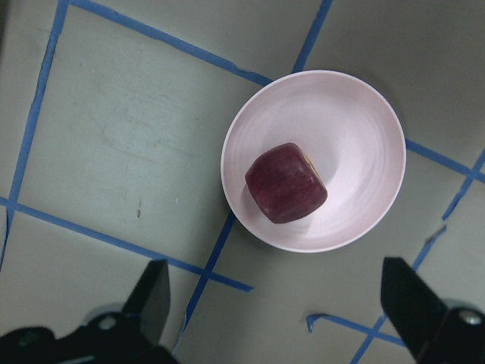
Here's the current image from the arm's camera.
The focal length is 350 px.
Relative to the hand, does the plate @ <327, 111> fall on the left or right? Right.
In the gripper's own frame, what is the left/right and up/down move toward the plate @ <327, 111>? Right 2.7 in, then up 2.6 in.
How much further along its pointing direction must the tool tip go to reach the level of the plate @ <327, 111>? 9.5 in.
